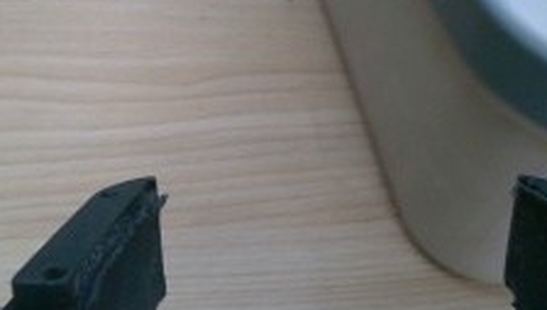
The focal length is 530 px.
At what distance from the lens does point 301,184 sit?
0.628ft

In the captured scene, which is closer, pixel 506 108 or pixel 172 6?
pixel 506 108

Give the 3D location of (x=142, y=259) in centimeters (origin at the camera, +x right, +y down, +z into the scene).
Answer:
(-2.2, 1.8, 8.8)

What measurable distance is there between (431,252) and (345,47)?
9.9cm

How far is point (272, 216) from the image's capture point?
0.181m

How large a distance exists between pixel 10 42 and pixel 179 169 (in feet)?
0.310

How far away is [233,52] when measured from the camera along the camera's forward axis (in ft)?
0.763

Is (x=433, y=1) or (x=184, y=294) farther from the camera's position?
(x=184, y=294)

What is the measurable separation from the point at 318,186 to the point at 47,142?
0.098 meters

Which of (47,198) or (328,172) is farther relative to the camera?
(328,172)

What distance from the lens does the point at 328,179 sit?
0.194 meters

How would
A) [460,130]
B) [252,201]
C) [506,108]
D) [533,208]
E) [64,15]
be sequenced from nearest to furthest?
[533,208]
[506,108]
[460,130]
[252,201]
[64,15]

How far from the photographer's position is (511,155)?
11.3 cm

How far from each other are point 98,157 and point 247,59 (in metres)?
0.078

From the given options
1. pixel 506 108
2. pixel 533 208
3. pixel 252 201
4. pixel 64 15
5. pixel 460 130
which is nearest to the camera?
pixel 533 208

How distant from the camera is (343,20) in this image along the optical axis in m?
0.228

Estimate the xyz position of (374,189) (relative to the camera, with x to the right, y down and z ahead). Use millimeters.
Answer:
(37, 13, 194)

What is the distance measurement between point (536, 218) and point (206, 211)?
11.2 centimetres

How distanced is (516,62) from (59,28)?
18.7cm

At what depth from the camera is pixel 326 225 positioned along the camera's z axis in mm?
181

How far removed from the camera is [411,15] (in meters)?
0.160

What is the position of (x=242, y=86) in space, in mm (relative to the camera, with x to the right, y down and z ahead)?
(-12, -28, 219)

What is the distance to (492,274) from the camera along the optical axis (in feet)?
0.544
